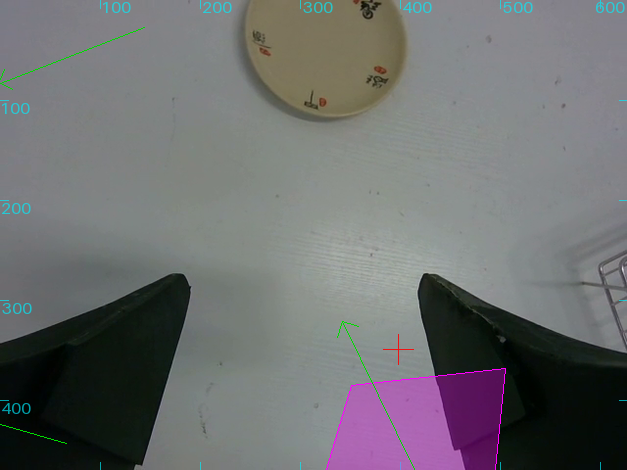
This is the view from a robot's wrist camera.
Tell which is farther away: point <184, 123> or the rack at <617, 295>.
the rack at <617, 295>
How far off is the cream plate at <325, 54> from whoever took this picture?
0.348 m
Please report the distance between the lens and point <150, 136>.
0.319 m
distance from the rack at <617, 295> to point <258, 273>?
0.373 m
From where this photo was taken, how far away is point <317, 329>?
0.332 m
